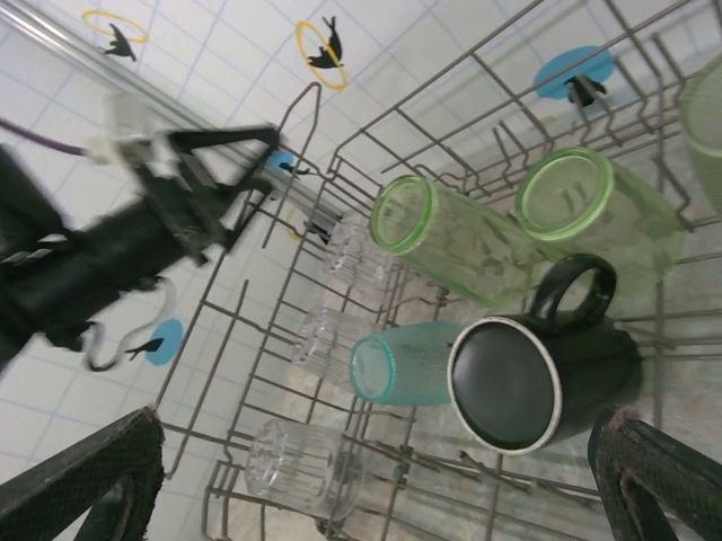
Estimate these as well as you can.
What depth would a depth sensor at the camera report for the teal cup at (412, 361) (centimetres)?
34.7 cm.
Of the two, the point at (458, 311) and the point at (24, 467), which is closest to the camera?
The point at (458, 311).
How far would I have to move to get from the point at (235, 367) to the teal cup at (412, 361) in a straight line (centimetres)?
56.3 cm.
